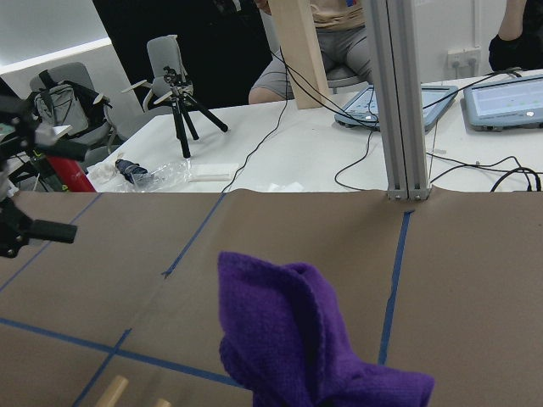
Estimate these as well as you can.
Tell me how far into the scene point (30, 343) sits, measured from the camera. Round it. 68 centimeters
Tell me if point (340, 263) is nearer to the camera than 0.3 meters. No
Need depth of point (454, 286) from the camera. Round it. 53 centimeters
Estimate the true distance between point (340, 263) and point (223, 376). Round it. 24 centimeters
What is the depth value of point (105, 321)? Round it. 67 centimeters
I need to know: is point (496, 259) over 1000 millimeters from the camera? No
